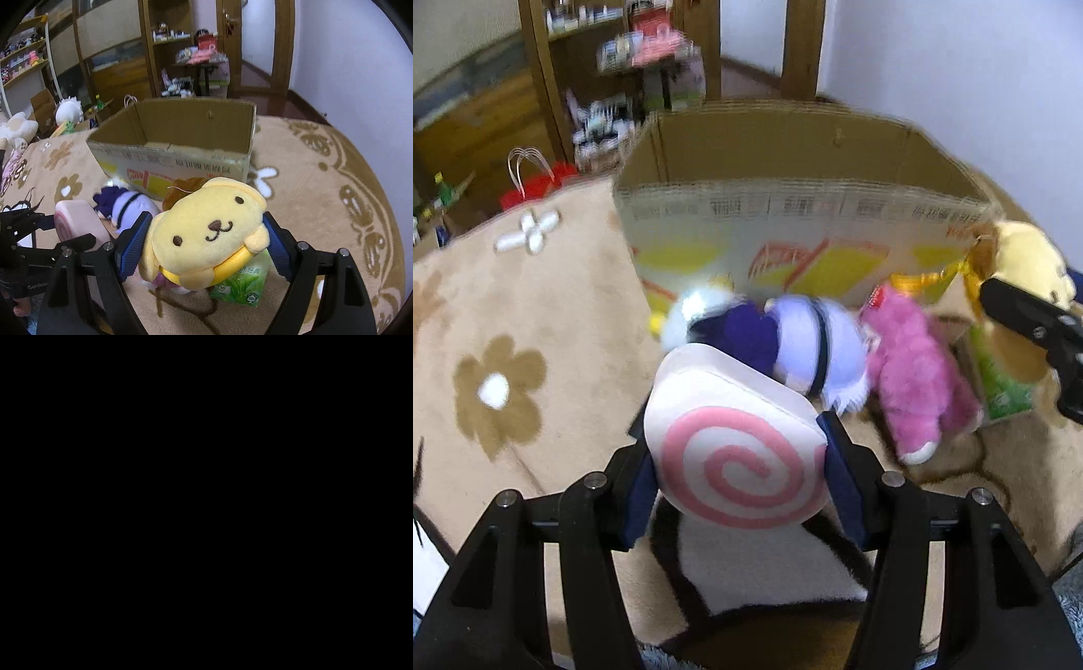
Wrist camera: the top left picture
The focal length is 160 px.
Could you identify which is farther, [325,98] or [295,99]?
[295,99]

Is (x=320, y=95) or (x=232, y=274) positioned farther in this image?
(x=320, y=95)

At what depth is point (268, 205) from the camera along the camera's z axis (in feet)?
0.732

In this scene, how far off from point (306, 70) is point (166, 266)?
2025 millimetres

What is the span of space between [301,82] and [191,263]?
2069 millimetres

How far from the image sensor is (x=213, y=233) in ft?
0.277

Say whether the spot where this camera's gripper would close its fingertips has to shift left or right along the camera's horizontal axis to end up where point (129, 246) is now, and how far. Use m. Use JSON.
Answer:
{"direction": "left", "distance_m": 0.041}

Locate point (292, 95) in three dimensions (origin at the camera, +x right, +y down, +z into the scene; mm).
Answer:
(1109, -970, 1648)

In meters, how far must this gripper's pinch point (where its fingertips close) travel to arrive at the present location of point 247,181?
0.150

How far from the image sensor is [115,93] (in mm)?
1225

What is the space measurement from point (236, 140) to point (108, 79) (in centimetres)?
152.2

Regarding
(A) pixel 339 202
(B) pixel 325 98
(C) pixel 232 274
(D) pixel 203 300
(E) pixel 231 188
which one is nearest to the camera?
(C) pixel 232 274

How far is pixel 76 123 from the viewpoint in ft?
2.663

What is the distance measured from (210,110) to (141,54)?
127.7cm

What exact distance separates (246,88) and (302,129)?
1681 mm

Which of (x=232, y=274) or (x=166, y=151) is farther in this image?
(x=166, y=151)

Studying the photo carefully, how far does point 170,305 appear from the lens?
140 millimetres

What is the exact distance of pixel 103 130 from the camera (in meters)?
0.229

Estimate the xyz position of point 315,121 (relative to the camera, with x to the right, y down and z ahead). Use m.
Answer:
(1.129, -0.509, 1.301)

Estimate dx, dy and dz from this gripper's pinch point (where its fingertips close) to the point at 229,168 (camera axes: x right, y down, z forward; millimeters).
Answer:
(20, -38, 16)

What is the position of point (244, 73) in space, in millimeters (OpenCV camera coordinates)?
(506, -1299, 1772)

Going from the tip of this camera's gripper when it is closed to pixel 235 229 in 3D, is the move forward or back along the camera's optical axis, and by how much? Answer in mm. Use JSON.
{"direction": "back", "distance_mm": 42}

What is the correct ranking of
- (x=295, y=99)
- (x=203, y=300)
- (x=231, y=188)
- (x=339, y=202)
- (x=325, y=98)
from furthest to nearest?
1. (x=295, y=99)
2. (x=325, y=98)
3. (x=339, y=202)
4. (x=203, y=300)
5. (x=231, y=188)

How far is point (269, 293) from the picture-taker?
5.46 inches

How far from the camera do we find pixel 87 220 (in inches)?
5.80

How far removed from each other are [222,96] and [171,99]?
4.484 ft

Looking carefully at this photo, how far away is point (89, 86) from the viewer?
1058 millimetres
